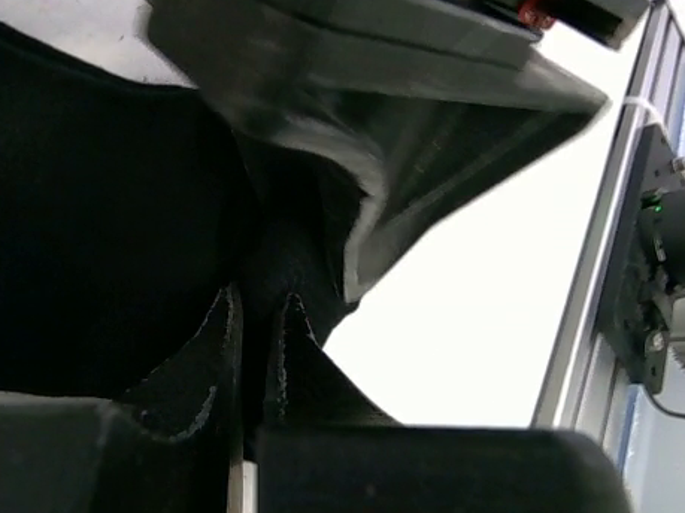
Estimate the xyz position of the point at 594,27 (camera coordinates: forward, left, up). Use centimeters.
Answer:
(10.8, -4.5, 4.1)

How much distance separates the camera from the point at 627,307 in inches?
13.57

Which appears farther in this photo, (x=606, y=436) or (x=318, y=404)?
(x=606, y=436)

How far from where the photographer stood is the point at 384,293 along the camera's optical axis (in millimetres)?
216

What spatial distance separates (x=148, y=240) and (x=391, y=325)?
10.2cm

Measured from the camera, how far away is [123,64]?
0.154m

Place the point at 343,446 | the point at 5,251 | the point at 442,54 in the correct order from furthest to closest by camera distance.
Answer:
the point at 5,251 → the point at 442,54 → the point at 343,446

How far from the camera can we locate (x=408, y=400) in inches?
8.53

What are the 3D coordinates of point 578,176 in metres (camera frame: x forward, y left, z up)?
(0.358, -0.139, 0.048)

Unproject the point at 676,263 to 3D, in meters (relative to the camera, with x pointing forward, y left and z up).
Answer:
(0.372, -0.202, -0.004)

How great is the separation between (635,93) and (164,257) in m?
0.429

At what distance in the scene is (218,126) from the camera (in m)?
0.162

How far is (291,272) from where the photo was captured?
0.145 metres

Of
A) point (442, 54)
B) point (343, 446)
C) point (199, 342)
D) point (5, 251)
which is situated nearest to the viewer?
point (343, 446)

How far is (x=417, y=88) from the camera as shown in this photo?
2.66 inches

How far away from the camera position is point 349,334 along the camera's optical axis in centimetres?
20.0

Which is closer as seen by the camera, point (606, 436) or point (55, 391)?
point (55, 391)

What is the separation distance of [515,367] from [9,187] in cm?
22.1

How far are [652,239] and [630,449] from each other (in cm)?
12.7

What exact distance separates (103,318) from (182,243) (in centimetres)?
2.8

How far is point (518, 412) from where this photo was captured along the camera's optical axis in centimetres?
26.8

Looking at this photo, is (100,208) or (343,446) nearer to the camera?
(343,446)

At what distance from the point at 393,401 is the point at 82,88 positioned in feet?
0.470
